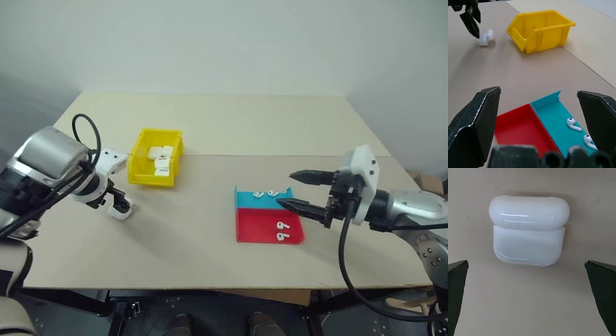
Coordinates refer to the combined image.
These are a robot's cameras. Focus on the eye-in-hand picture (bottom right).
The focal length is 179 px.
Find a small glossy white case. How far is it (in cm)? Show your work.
Location: (528, 230)
Endpoints: (493, 230), (564, 232)
Size in pixels = sqrt((564 - 493)^2 + (232 - 230)^2) = 71 px
Actual size: about 4.5 cm
Distance = focal length * actual size / size in pixels = 179 * 4.5 / 71 = 11.3 cm
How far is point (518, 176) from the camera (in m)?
0.116
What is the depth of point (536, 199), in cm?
10.5
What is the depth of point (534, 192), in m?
0.118
